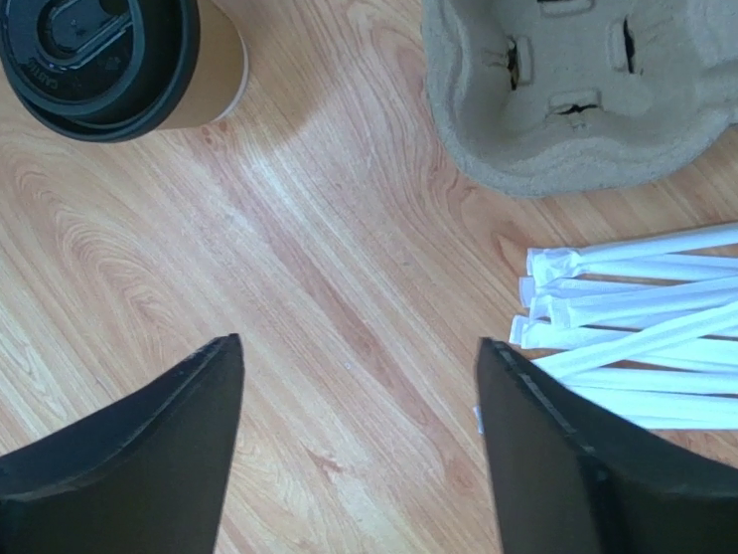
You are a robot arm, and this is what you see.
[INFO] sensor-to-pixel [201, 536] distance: 0.110 meters
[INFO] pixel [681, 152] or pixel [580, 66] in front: pixel [681, 152]
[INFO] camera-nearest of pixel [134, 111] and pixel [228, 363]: pixel [228, 363]
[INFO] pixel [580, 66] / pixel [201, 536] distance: 0.230 meters
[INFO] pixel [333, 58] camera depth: 0.329 meters
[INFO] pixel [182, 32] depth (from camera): 0.248 meters
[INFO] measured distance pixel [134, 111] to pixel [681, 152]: 0.207 meters
